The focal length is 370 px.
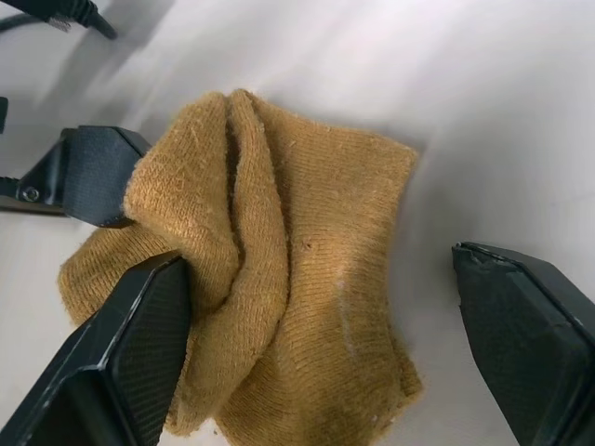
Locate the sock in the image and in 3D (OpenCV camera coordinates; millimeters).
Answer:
[289,307], at (-1, 21, 90)

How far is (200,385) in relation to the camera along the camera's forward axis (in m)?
0.085

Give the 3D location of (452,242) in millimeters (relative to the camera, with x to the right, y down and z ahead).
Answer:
(44, 5, 100)

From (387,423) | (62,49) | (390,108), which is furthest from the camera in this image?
(62,49)

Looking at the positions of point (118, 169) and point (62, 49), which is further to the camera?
point (62, 49)

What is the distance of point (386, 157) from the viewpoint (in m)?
0.096

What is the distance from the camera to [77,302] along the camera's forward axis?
0.320 ft

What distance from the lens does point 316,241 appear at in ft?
0.305

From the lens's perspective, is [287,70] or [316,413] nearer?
[316,413]

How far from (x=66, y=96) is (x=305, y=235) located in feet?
0.522

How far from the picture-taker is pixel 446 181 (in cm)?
10.5

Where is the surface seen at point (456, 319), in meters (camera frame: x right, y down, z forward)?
(0.042, 0.025, 0.093)

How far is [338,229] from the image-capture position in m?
0.092

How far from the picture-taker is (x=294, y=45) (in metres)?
0.136

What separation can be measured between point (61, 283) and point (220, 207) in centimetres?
5.5

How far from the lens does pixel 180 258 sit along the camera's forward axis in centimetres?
8.5

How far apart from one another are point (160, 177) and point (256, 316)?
0.126 feet

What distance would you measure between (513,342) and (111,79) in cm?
19.0
